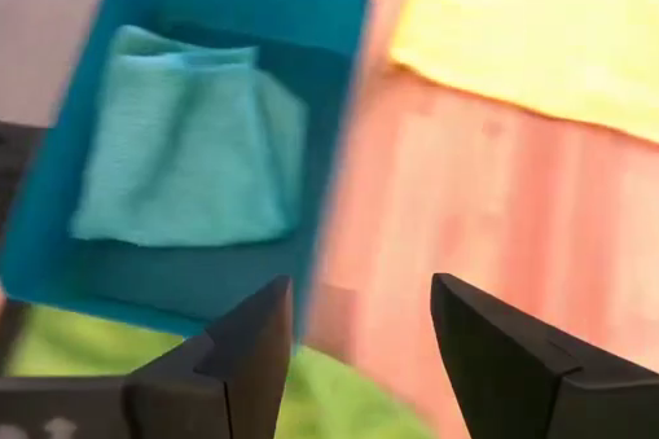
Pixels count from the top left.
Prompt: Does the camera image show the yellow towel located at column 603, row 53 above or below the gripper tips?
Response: above

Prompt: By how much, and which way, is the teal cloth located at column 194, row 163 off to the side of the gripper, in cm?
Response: 10.2 to the left

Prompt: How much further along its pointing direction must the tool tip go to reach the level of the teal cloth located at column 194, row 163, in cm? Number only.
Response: 20.1

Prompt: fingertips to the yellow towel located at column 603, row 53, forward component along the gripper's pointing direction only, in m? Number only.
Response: 0.273

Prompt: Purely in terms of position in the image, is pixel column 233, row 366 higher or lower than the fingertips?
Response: lower

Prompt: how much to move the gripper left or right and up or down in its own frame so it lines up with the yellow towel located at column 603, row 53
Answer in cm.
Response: 22.2 to the right / 6.8 up

